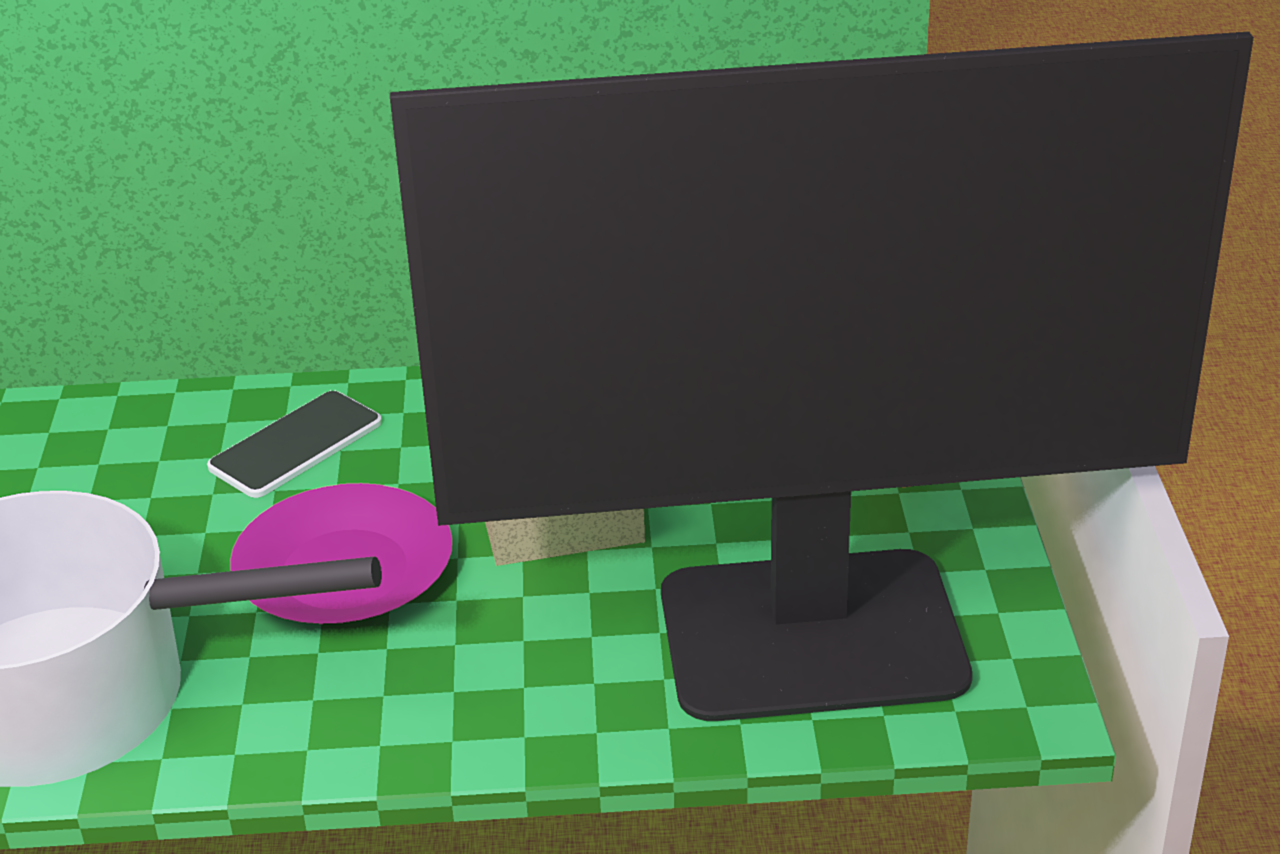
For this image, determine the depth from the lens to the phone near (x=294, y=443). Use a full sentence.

The distance from the camera to the phone near (x=294, y=443) comes out to 1.8 meters.

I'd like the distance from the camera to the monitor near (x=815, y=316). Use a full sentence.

The camera sees the monitor near (x=815, y=316) at a depth of 1.4 meters.

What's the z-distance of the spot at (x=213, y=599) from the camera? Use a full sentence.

Relative to the camera, the spot at (x=213, y=599) sits at a depth of 1.4 meters.

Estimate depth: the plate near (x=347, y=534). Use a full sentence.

The distance between the lens and the plate near (x=347, y=534) is 1.7 meters.

